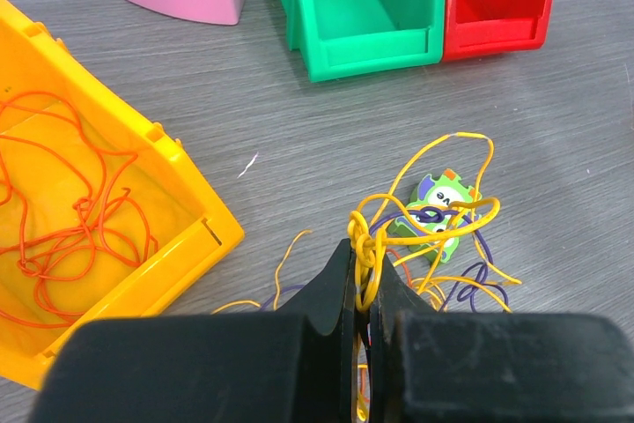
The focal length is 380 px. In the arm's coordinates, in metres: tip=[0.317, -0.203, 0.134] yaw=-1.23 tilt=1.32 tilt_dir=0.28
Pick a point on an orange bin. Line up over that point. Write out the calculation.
Orange bin: at (120, 290)
Where the gripper would land: (327, 315)
Offset right in the picture ≈ -0.112 m
Offset up in the picture ≈ -0.001 m
Picture right, in the arm's axes = (cos(yaw), sin(yaw)) = (cos(-1.23), sin(-1.23)) = (0.334, -0.942)
Picture up, in the arm's axes = (-sin(yaw), cos(yaw)) = (0.942, 0.334)
Move = offset right · picture right + offset up · picture up = -0.112 · (0.334, -0.942) + (-0.001) · (0.942, 0.334) = (-0.038, 0.105) m
New position = tip + move = (0.317, -0.203) + (-0.038, 0.105) = (0.279, -0.098) m
Length of the move = √((-0.038)² + 0.105²) = 0.112 m
Lined up already (within 0.02 m)? 0.112 ≥ 0.02, so no
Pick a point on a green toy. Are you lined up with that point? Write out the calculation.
Green toy: at (439, 191)
Where the gripper would land: (327, 315)
Offset right in the picture ≈ 0.080 m
Offset up in the picture ≈ 0.093 m
Picture right, in the arm's axes = (cos(yaw), sin(yaw)) = (cos(-1.23), sin(-1.23)) = (0.334, -0.942)
Picture up, in the arm's axes = (-sin(yaw), cos(yaw)) = (0.942, 0.334)
Move = offset right · picture right + offset up · picture up = 0.080 · (0.334, -0.942) + 0.093 · (0.942, 0.334) = (0.114, -0.044) m
New position = tip + move = (0.317, -0.203) + (0.114, -0.044) = (0.431, -0.247) m
Length of the move = √(0.114² + (-0.044)²) = 0.122 m
Lined up (within 0.02 m)? 0.122 ≥ 0.02, so no
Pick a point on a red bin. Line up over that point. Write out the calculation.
Red bin: at (493, 26)
Where the gripper would land: (327, 315)
Offset right in the picture ≈ 0.131 m
Offset up in the picture ≈ 0.251 m
Picture right, in the arm's axes = (cos(yaw), sin(yaw)) = (cos(-1.23), sin(-1.23)) = (0.334, -0.942)
Picture up, in the arm's axes = (-sin(yaw), cos(yaw)) = (0.942, 0.334)
Move = offset right · picture right + offset up · picture up = 0.131 · (0.334, -0.942) + 0.251 · (0.942, 0.334) = (0.280, -0.040) m
New position = tip + move = (0.317, -0.203) + (0.280, -0.040) = (0.597, -0.243) m
Length of the move = √(0.280² + (-0.040)²) = 0.283 m
Lined up already (within 0.02 m)? 0.283 ≥ 0.02, so no
